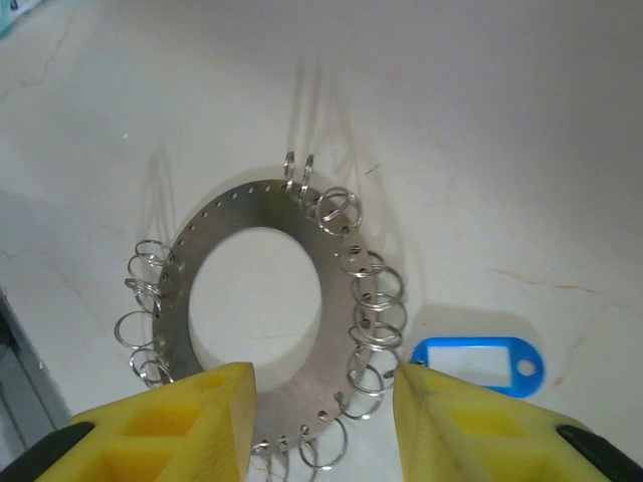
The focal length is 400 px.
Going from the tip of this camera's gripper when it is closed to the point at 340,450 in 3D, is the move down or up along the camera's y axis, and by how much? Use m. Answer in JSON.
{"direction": "down", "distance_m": 0.058}

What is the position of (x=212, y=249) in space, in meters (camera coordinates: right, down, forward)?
(-0.061, 0.005, 0.226)

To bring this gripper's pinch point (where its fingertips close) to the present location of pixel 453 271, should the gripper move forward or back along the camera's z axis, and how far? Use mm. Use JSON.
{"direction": "forward", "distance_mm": 71}

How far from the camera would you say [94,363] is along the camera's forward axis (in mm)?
252

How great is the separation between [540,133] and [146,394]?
0.17 m

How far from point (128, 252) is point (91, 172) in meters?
0.08

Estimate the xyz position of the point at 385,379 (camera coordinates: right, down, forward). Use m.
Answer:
(0.028, 0.059, 0.169)

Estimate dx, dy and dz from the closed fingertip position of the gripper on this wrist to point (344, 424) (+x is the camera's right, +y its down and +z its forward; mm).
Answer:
(9, 47, 78)

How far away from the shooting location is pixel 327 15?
22.5 centimetres

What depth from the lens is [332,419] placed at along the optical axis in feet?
0.57

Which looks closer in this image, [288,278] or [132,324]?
[288,278]

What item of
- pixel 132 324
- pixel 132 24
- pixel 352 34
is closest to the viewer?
pixel 352 34

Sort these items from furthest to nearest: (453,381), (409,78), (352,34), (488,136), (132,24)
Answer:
(132,24) → (352,34) → (409,78) → (488,136) → (453,381)

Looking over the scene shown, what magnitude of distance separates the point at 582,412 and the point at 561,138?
0.339 feet

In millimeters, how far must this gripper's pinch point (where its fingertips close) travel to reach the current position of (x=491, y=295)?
93

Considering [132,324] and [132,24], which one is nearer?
[132,324]

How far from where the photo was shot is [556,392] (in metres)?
0.14

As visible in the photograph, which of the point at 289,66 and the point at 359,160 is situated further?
the point at 289,66

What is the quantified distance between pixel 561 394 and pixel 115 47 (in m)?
0.38

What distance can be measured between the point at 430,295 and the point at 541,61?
111 millimetres

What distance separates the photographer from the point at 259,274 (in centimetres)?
20.9

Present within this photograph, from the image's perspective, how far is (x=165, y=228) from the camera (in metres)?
0.25

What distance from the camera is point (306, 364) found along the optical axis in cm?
18.6

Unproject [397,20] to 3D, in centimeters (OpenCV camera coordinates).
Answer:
(4.0, -11.4, 20.3)

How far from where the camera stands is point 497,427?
0.234ft

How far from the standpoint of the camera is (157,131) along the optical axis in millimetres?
272

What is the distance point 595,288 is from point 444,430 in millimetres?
114
